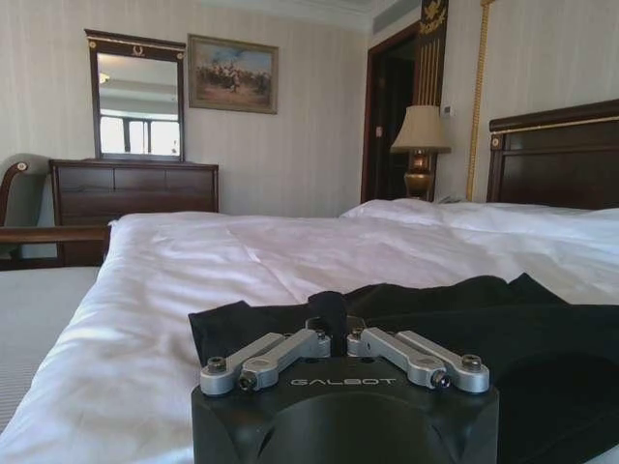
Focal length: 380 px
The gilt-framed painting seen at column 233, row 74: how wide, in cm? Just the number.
79.2

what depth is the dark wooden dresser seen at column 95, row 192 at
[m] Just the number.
2.742

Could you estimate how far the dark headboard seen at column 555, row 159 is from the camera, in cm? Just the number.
205.5

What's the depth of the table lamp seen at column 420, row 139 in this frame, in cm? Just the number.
262.0

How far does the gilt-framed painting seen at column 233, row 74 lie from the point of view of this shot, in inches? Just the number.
134.3

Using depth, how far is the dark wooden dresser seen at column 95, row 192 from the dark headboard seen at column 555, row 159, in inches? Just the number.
117.0

